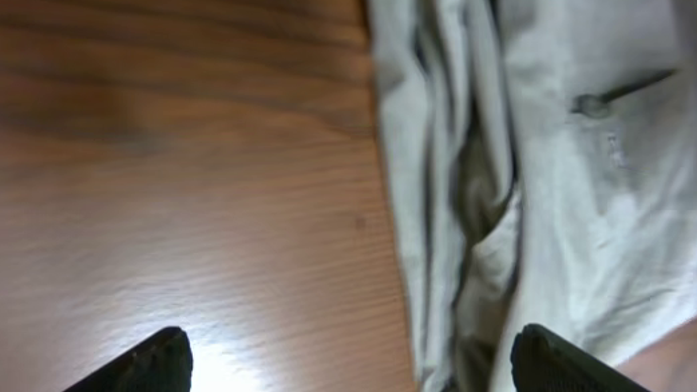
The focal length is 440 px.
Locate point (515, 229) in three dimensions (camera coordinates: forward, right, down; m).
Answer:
(0.224, 0.087, 0.017)

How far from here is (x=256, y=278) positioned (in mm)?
176

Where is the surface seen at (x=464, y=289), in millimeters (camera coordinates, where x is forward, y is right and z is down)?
(225, 60, 49)

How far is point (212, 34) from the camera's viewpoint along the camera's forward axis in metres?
0.156

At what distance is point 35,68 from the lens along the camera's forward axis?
5.28 inches

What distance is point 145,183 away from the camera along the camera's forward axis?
15.3 centimetres

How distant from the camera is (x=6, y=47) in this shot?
5.12 inches

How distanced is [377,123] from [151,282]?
0.111m

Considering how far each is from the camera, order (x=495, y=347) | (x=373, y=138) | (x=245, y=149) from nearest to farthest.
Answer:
1. (x=245, y=149)
2. (x=373, y=138)
3. (x=495, y=347)

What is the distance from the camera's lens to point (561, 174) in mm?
240

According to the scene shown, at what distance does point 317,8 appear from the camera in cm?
17.2

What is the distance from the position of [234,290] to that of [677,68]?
30.0cm

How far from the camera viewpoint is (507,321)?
0.226 metres

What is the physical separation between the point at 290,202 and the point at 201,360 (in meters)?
0.071

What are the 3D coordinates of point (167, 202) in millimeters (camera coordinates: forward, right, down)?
(157, -65, 2)

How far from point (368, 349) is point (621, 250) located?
18.3cm

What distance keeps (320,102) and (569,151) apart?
0.493 ft

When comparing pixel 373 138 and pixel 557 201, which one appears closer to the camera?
pixel 373 138

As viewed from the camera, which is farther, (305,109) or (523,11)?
(523,11)

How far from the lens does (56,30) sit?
135 millimetres

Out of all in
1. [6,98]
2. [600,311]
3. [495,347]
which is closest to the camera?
[6,98]

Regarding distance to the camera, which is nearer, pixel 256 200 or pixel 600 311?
pixel 256 200

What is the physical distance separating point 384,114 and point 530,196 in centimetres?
9.4
